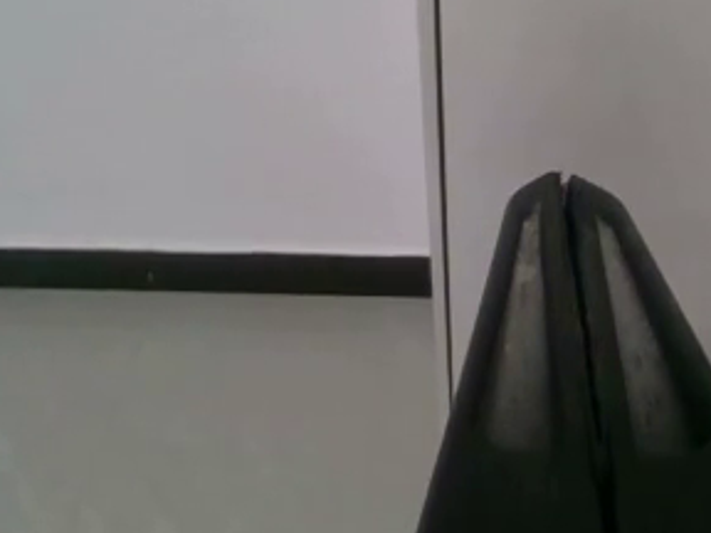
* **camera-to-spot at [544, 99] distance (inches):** 18.9
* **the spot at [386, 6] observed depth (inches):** 30.5
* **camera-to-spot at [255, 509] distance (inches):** 36.1
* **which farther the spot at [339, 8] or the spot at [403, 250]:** spot at [403, 250]
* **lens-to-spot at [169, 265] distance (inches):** 42.6
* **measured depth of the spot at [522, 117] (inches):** 19.3
